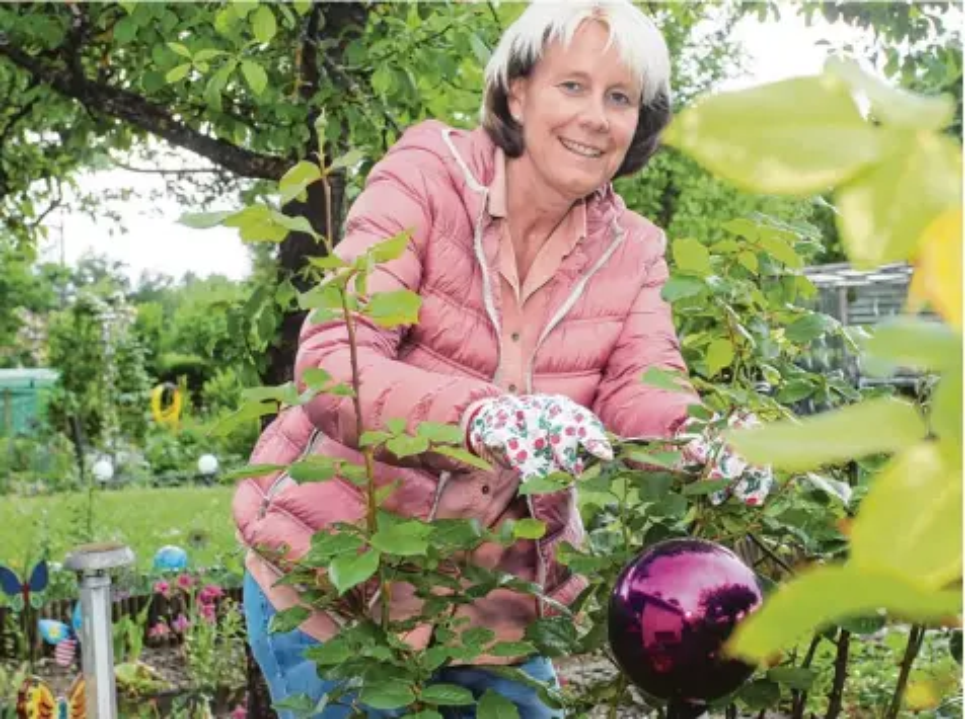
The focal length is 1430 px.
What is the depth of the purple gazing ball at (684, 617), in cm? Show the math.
Endpoints: (684, 537), (684, 718)
True size ≈ 13.0 cm
Apparent size = 718 − 537 = 181 px
Depth = focal length × true size / apparent size = 1430 × 13.0 / 181 = 102.7 cm
